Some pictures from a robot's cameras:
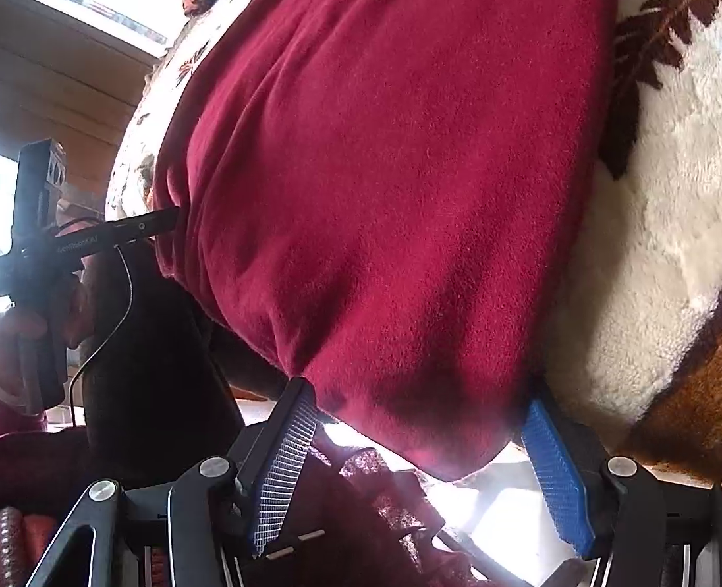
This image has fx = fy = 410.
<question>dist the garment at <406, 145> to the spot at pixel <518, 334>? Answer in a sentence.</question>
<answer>The estimated distance from the spot at pixel <518, 334> to the garment at <406, 145> is 3.1 in.</answer>
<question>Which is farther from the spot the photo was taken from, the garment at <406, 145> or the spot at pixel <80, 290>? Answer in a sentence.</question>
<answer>Given the garment at <406, 145> and the spot at pixel <80, 290>, the farther one from the lens is the spot at pixel <80, 290>.</answer>
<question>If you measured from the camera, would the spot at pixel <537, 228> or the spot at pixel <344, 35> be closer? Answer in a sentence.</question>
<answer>Between the spot at pixel <537, 228> and the spot at pixel <344, 35>, the one more in the foreground is the spot at pixel <537, 228>.</answer>
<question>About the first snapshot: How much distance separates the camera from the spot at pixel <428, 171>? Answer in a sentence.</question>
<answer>The distance from the camera to the spot at pixel <428, 171> is 5.1 in.</answer>
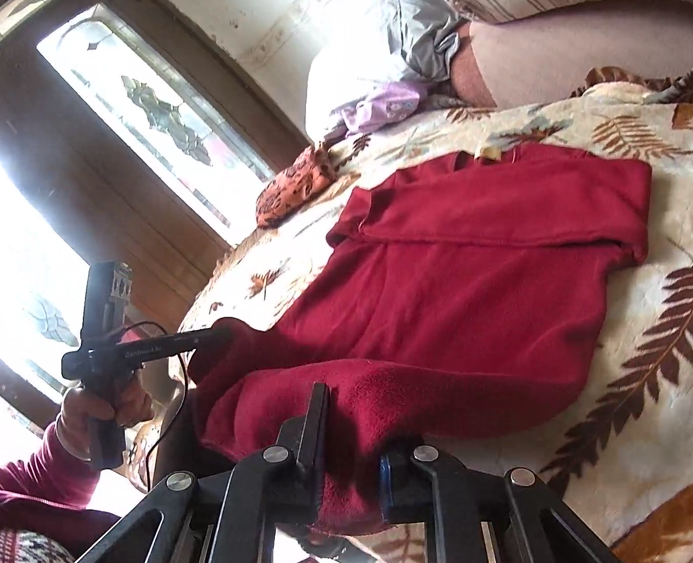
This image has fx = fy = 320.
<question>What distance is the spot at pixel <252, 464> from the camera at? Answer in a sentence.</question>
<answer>In camera coordinates, the spot at pixel <252, 464> has a depth of 2.7 in.</answer>
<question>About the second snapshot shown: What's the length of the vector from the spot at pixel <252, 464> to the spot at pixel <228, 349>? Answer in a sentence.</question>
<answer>The distance of the spot at pixel <252, 464> from the spot at pixel <228, 349> is about 9.5 in.</answer>
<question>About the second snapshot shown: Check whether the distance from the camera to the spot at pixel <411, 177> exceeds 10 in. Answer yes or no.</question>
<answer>yes</answer>
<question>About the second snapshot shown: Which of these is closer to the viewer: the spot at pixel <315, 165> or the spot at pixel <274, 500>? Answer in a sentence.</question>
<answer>For the spot at pixel <315, 165> versus the spot at pixel <274, 500>, closer to the camera is the spot at pixel <274, 500>.</answer>
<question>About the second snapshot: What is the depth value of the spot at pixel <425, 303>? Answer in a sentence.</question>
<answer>The photo places the spot at pixel <425, 303> at a depth of 11.3 in.</answer>
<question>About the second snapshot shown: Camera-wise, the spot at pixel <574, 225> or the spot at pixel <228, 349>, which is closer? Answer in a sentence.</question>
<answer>Comparing the spot at pixel <574, 225> with the spot at pixel <228, 349>, the nearer to the camera is the spot at pixel <574, 225>.</answer>
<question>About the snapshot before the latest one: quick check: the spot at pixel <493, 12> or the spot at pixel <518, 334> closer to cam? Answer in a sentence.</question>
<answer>Comparing the spot at pixel <493, 12> and the spot at pixel <518, 334>, the smaller distance from the camera belongs to the spot at pixel <518, 334>.</answer>
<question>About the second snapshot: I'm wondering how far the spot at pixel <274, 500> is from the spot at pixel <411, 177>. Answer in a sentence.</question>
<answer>The spot at pixel <411, 177> and the spot at pixel <274, 500> are 19.4 in apart.</answer>
